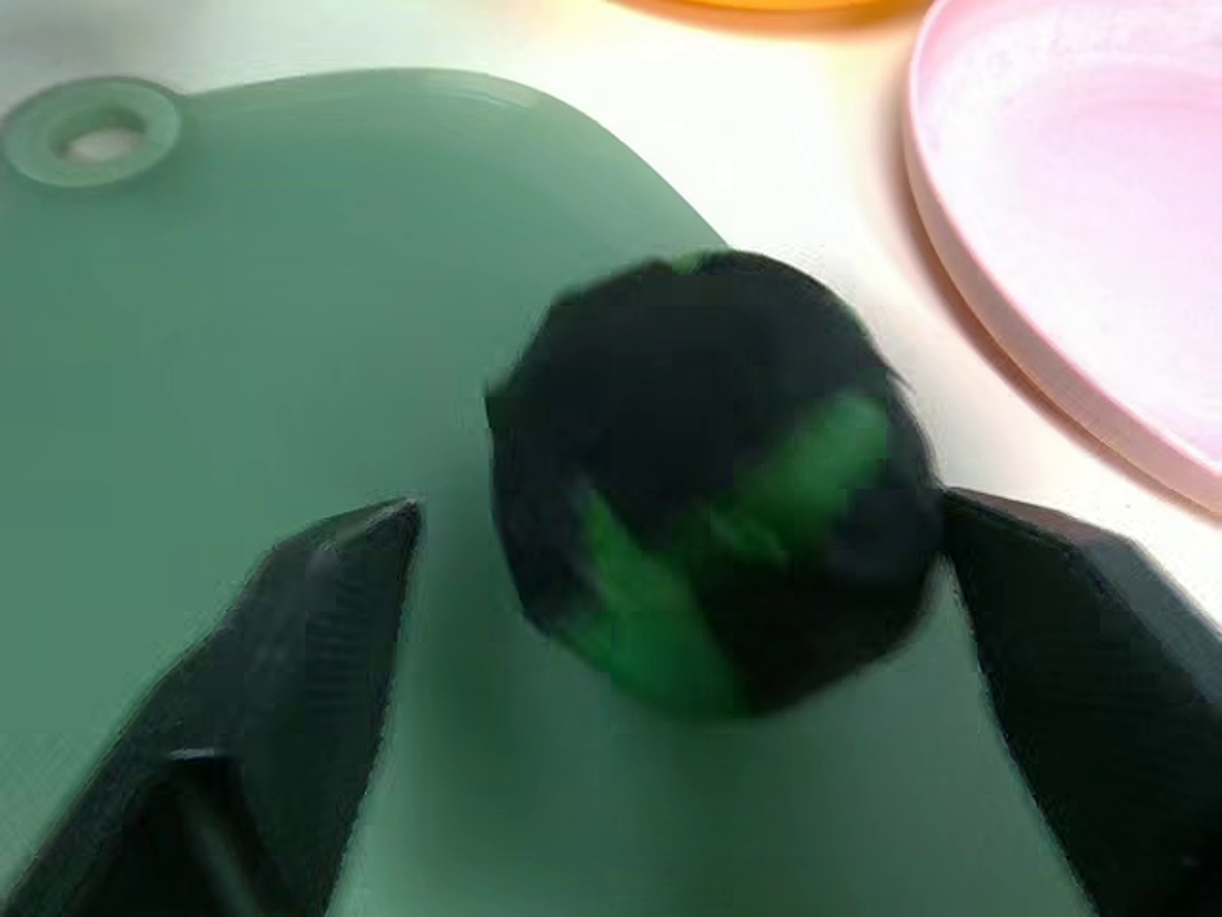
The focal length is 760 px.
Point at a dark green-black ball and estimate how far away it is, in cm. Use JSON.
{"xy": [713, 501], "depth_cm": 8.0}
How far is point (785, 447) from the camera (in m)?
0.081
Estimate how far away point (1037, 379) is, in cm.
15.7
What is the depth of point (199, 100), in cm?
18.2
